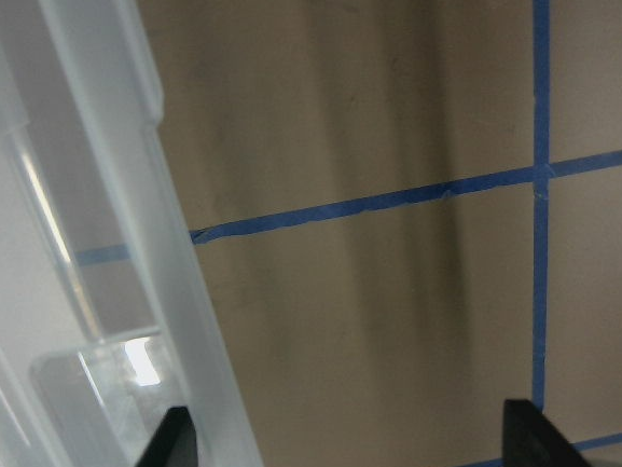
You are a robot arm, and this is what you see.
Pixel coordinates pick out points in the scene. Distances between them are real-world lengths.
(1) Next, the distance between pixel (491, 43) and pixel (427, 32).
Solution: 3.9 centimeters
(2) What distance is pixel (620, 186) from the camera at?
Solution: 32.6 centimeters
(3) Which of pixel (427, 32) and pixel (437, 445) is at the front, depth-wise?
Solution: pixel (427, 32)
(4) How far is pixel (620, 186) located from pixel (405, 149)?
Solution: 14.9 centimeters
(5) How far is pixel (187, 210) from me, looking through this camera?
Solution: 31.0 centimeters
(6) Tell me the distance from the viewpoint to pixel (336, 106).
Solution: 29.4 centimeters
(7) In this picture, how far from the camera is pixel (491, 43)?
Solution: 28.7 centimeters
